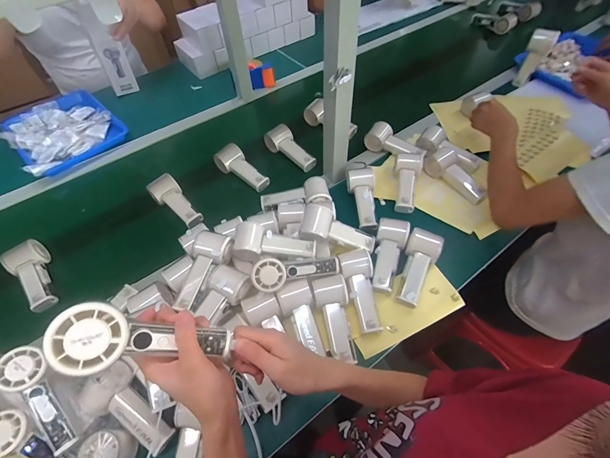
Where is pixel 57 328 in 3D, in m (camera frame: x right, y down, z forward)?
(-0.199, 0.080, 0.247)

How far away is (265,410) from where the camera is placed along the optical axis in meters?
0.462

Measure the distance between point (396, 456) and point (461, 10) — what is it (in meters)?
1.701

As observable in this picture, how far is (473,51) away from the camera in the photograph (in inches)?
54.59

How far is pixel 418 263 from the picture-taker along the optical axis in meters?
0.580

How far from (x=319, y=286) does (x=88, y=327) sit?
361 mm

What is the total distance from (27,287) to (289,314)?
19.77 inches

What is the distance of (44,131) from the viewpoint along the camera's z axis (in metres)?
0.896

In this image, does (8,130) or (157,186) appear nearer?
(157,186)

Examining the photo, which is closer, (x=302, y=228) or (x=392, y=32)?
(x=302, y=228)

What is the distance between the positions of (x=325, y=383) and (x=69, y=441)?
1.206 ft

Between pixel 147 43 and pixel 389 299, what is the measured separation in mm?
2511

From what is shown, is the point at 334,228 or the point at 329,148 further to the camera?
the point at 329,148

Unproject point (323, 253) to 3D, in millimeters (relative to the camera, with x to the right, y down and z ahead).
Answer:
(36, 48, 610)

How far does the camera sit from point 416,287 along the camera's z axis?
56.3 centimetres

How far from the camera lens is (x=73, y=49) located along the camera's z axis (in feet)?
3.650

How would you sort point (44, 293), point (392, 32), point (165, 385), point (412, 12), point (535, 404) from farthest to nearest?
point (392, 32) > point (412, 12) > point (44, 293) > point (165, 385) > point (535, 404)

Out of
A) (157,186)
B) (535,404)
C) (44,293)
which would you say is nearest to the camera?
(535,404)

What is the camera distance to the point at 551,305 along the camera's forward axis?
25.19 inches

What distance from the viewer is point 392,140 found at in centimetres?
78.8

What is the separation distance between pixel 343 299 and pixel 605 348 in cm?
76.1

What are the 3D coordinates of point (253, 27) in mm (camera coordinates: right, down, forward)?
(-183, -711, 1087)

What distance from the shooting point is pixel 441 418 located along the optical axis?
0.989 ft
